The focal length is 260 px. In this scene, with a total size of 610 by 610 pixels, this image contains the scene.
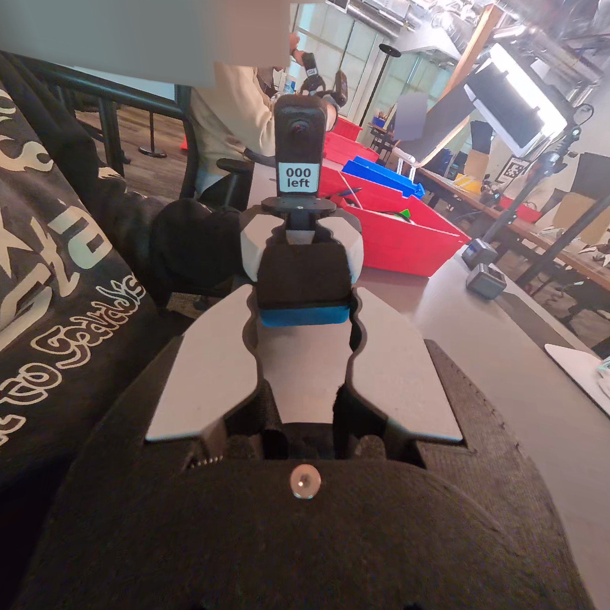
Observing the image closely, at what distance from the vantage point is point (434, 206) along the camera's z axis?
3.381 metres

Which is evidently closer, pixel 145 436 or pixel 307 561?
pixel 307 561

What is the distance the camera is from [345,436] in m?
0.209

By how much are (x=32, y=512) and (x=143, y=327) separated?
0.145 m

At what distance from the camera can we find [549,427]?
0.320 m

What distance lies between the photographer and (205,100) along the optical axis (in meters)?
0.788

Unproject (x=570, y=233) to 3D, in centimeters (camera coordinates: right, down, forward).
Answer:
(132.5, -35.8, 127.9)

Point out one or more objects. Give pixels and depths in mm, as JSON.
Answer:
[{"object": "seated person", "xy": [231, 115], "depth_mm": 796}]

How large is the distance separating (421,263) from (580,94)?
6.363m

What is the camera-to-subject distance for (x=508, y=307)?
570mm

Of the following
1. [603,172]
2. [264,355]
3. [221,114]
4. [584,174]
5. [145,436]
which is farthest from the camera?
[584,174]

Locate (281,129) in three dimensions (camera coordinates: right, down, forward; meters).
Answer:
(-0.020, -0.151, 0.220)

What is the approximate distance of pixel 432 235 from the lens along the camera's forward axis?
1.453 ft

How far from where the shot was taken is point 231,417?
0.066 metres

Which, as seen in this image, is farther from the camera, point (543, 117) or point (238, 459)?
point (543, 117)

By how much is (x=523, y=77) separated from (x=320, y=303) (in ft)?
3.015

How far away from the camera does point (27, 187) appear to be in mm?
209

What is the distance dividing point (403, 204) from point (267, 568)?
2.280 feet
